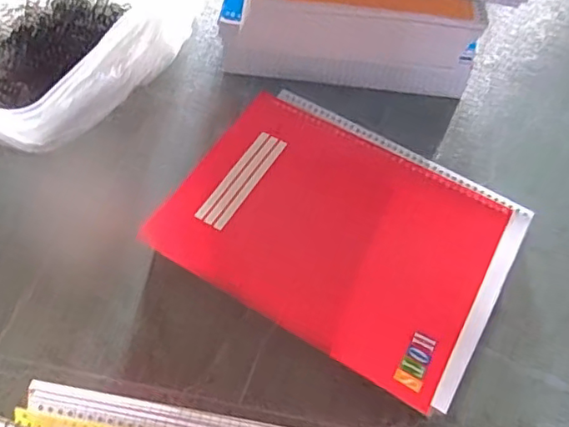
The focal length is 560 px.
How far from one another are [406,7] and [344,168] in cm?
15.0

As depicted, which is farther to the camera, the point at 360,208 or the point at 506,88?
the point at 506,88

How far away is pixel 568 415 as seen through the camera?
42.6 centimetres

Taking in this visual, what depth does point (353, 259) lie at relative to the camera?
17.39 inches

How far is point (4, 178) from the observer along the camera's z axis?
0.487 meters

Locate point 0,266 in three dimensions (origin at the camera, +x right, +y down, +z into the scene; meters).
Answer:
(-0.233, 0.043, 0.438)

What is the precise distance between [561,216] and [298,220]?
9.54 inches

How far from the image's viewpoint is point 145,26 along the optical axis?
510mm

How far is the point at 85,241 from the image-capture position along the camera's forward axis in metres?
0.461

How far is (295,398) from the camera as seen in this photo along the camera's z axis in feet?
1.333

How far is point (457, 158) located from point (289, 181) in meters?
0.177

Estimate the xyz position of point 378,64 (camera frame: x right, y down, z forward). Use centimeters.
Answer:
(8.6, -14.0, 53.6)

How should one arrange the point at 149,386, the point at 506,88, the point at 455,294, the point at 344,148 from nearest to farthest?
the point at 149,386 → the point at 455,294 → the point at 344,148 → the point at 506,88

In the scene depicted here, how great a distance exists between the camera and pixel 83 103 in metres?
0.473

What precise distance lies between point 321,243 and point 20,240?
0.824 feet

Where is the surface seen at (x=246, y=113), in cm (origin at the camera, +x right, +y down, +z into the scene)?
(-3.8, -9.4, 52.5)

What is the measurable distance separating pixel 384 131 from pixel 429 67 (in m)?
0.072

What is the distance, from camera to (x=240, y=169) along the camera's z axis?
48.7 centimetres

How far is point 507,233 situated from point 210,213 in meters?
0.245

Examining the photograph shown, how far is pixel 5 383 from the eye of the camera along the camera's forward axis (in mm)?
397

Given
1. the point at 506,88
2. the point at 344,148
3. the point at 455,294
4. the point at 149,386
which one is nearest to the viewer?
the point at 149,386

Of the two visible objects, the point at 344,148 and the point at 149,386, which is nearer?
the point at 149,386

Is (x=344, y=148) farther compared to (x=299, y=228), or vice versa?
(x=344, y=148)
